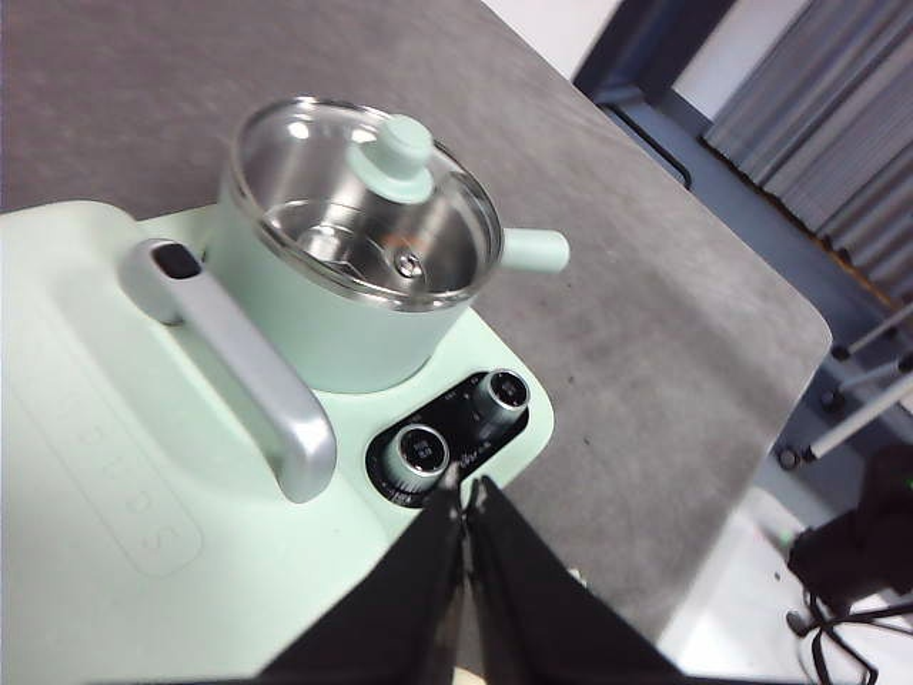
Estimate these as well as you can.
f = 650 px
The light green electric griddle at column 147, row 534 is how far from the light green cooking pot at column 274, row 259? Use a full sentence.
The Euclidean distance from the light green cooking pot at column 274, row 259 to the light green electric griddle at column 147, row 534 measures 5.3 inches.
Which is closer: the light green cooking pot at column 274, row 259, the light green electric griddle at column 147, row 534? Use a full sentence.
In this photo, of the light green cooking pot at column 274, row 259 and the light green electric griddle at column 147, row 534, the one closer to the camera is the light green electric griddle.
